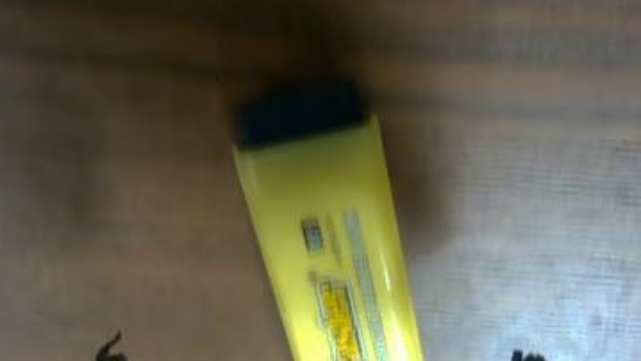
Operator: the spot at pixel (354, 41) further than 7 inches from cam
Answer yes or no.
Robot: No
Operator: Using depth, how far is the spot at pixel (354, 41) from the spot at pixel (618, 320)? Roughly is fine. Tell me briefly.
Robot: 3 inches or so.
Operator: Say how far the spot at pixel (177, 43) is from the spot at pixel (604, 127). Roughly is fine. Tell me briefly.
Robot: Close to 3 inches.
